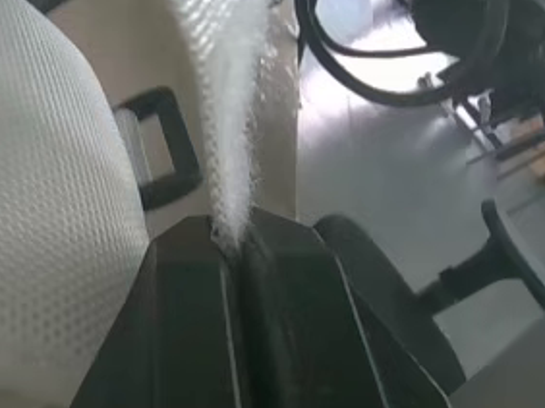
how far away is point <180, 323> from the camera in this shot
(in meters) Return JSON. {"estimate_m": 0.066}
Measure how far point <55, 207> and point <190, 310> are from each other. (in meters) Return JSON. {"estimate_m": 0.035}
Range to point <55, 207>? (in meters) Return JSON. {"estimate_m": 0.095}
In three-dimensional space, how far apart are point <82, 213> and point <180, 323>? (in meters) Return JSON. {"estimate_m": 0.037}
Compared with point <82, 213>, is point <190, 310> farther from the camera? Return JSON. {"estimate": false}
